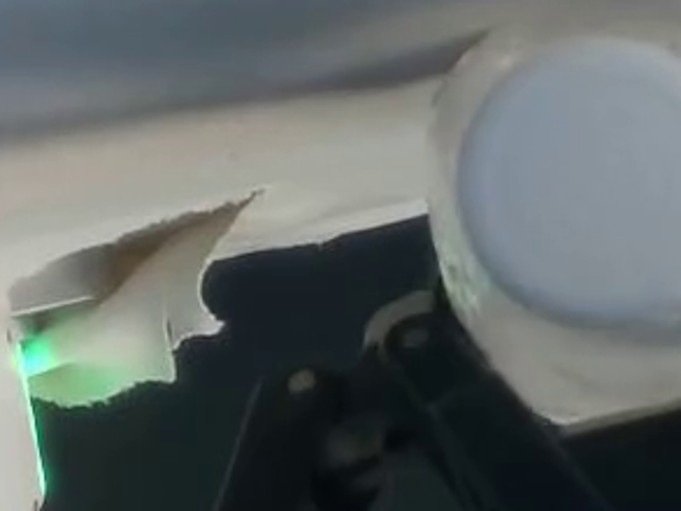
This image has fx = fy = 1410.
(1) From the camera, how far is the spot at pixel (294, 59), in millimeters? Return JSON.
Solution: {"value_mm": 205}
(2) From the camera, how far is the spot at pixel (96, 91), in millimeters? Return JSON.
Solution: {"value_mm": 197}
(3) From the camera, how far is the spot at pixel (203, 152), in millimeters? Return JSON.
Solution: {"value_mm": 295}
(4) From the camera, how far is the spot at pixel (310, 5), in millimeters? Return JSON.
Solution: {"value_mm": 170}
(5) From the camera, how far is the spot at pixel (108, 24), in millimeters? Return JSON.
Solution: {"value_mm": 158}
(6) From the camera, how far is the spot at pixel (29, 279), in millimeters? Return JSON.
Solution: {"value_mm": 567}
